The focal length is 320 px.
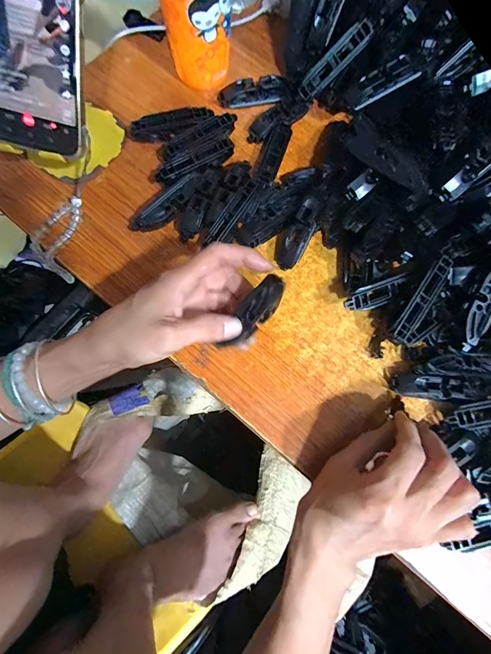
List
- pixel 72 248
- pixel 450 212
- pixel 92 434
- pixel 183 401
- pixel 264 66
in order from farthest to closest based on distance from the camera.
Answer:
pixel 183 401 → pixel 92 434 → pixel 264 66 → pixel 72 248 → pixel 450 212

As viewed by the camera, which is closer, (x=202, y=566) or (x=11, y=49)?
(x=11, y=49)

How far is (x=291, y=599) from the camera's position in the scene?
225mm

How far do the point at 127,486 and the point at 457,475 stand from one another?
1.316 ft

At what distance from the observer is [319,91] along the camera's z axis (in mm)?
322

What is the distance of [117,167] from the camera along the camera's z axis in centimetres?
32.4

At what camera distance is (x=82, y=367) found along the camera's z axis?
227 mm

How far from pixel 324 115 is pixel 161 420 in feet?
1.83

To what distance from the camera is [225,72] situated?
1.130ft

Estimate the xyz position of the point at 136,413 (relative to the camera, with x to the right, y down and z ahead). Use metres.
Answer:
(-0.154, 0.122, 0.454)

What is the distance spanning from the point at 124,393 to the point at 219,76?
0.41 meters

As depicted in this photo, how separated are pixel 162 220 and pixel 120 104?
0.15 m

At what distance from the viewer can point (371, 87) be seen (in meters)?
0.30

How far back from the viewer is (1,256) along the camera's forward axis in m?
0.64

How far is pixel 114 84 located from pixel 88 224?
0.542 feet

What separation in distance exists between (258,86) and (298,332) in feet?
0.87

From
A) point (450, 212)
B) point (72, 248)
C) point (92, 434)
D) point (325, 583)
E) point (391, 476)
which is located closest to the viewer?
point (391, 476)

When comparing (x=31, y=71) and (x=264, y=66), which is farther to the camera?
(x=264, y=66)

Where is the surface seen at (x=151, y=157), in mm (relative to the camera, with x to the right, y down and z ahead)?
(-96, -174, 332)

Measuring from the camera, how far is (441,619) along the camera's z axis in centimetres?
66.4

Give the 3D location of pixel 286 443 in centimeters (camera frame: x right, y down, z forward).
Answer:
(3.4, 9.7, 26.7)

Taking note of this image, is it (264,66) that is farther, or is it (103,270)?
(264,66)

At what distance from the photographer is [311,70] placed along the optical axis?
12.34 inches
